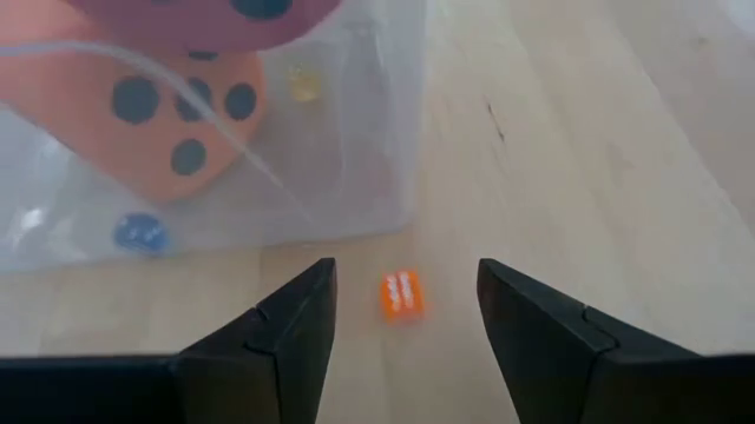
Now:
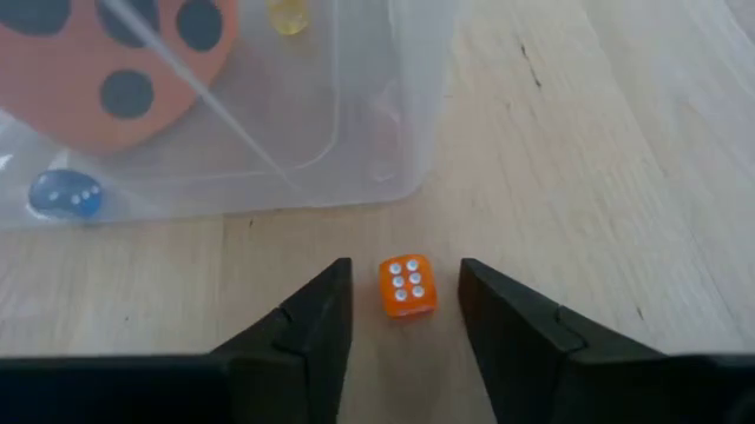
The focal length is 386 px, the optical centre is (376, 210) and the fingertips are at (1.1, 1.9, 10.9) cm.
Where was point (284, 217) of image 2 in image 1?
[307, 248]
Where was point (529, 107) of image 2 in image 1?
[494, 155]
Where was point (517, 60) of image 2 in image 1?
[485, 116]
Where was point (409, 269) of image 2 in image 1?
[402, 281]
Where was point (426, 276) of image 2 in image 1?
[415, 288]
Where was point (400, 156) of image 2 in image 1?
[395, 195]
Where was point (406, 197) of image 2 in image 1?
[400, 228]
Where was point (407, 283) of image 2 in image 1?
[401, 293]
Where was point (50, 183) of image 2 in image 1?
[129, 224]
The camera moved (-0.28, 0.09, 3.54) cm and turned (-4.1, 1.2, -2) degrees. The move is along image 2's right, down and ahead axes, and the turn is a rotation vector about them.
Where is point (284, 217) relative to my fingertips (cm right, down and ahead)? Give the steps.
Same point in image 1: (307, 248)
Lens distortion: small
Without the rotation = (307, 248) rotated by (4.1, -1.2, 2) degrees = (298, 218)
Disparity in x = 298 − 284 = 14 px
Pixels from centre = 298 − 376 = -78 px
Depth = (focal length × move right − pixels from centre × move ahead) / disparity = (386 × (-0.28) − (-78) × 3.54) / 14 = (-108.08 − (-276.12)) / 14 = 168.04 / 14 = 12.0 cm
Right of the camera = (x − centre x) × depth / focal length = (284 − 376) × 12.0 / 386 = -2.9 cm
Down from the camera = (y − centre y) × depth / focal length = (217 − 210) × 12.0 / 386 = 0.2 cm
From the fingertips = (right, down, depth) − fingertips = (-2.9, 0.2, 12.0) − (1.1, 1.9, 10.9) = (-4.0, -1.7, 1.1) cm
If I closed now, would that point be between the fingertips? no
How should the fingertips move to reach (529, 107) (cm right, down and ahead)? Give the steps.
Same point in image 1: (494, 155)
Lens distortion: small
Without the rotation = (494, 155) rotated by (4.1, -1.2, 2) degrees = (489, 131)
Disparity in x = 489 − 529 = -40 px
Pixels from centre = 489 − 376 = 113 px
Depth = (focal length × move right − pixels from centre × move ahead) / disparity = (386 × (-0.28) − 113 × 3.54) / (-40) = (-108.08 − 400.02) / (-40) = -508.1 / (-40) = 12.7 cm
Right of the camera = (x − centre x) × depth / focal length = (529 − 376) × 12.7 / 386 = 5.0 cm
Down from the camera = (y − centre y) × depth / focal length = (107 − 210) × 12.7 / 386 = -3.4 cm
From the fingertips = (right, down, depth) − fingertips = (5.0, -3.4, 12.7) − (1.1, 1.9, 10.9) = (3.9, -5.3, 1.8) cm
If I closed now, would that point be between the fingertips? no
